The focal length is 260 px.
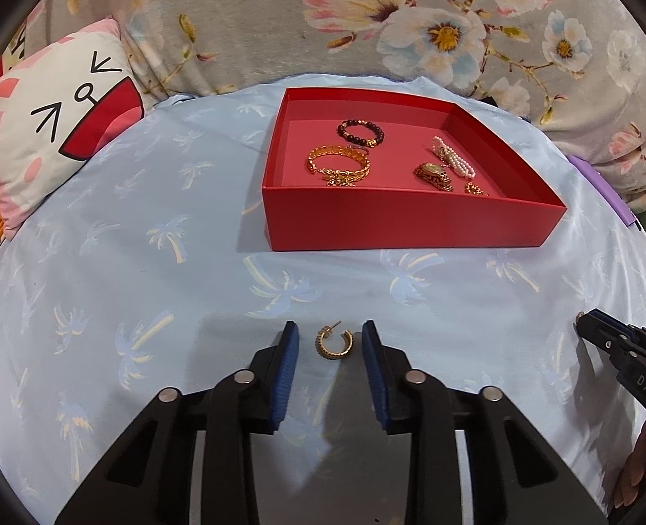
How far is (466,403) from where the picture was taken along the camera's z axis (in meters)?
0.064

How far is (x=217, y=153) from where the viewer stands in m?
0.252

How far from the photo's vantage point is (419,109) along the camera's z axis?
0.300m

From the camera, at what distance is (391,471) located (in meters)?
0.084

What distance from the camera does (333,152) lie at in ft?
0.812

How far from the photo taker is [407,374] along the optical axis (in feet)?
0.249

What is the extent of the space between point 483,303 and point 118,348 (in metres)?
0.229

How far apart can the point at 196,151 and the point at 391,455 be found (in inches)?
12.72

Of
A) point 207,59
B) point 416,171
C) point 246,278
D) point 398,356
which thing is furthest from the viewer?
point 207,59

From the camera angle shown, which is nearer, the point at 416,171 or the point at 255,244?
the point at 255,244

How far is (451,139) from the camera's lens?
0.305m

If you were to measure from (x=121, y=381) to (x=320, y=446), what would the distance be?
0.112m

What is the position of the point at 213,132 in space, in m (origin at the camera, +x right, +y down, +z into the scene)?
(-0.140, -0.165, 0.280)

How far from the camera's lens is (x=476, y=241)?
16.8 cm

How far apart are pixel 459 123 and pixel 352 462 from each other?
0.386 meters

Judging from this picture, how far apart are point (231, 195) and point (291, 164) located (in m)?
0.066

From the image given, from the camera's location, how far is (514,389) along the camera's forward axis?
105 millimetres

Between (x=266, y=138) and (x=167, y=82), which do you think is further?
(x=167, y=82)

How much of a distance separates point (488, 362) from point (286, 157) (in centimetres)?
24.1

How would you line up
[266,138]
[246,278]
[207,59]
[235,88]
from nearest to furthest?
[246,278] → [266,138] → [207,59] → [235,88]

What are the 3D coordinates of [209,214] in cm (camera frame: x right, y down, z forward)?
(-8.9, -3.8, 18.8)

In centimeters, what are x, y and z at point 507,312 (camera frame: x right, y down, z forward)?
(12.2, 3.3, 13.9)

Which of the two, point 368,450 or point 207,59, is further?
point 207,59
